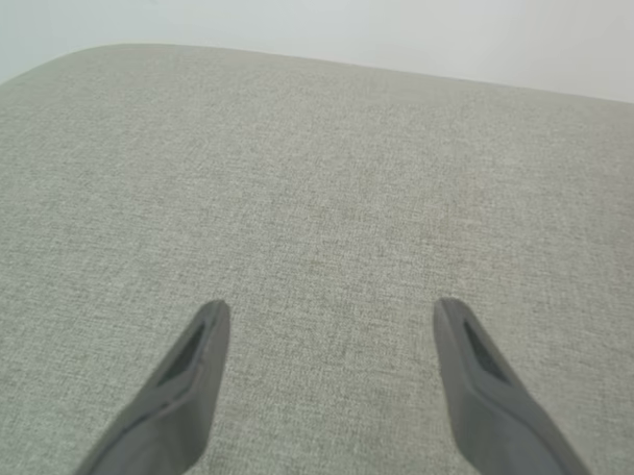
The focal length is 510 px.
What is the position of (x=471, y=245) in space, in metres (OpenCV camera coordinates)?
(0.069, 0.004, 0.227)

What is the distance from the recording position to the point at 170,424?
7.7 cm

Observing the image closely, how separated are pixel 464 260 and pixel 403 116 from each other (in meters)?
0.142

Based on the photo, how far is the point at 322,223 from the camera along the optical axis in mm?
237

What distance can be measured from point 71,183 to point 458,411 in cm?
23.6

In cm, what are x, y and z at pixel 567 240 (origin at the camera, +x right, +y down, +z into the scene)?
(11.6, 0.1, 23.2)

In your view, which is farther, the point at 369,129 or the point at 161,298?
the point at 369,129

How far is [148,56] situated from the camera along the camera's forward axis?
42.7 cm

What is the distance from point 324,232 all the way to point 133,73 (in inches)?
9.21

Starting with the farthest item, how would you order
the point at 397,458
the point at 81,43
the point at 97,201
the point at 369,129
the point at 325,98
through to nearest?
the point at 81,43, the point at 325,98, the point at 369,129, the point at 97,201, the point at 397,458

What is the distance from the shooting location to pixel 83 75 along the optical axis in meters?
0.384

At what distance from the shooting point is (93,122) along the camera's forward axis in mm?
314

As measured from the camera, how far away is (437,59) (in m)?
0.576

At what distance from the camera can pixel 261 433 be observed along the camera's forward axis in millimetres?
161

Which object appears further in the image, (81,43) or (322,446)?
(81,43)

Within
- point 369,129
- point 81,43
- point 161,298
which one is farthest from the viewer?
point 81,43

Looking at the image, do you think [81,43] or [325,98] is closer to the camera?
[325,98]

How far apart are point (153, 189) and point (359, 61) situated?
396 mm

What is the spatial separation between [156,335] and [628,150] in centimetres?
29.2

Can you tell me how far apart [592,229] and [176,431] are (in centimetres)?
22.5

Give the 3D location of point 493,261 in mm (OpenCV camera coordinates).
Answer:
(77, 11, 219)

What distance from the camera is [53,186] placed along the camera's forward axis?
259 millimetres

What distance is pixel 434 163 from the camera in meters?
0.281
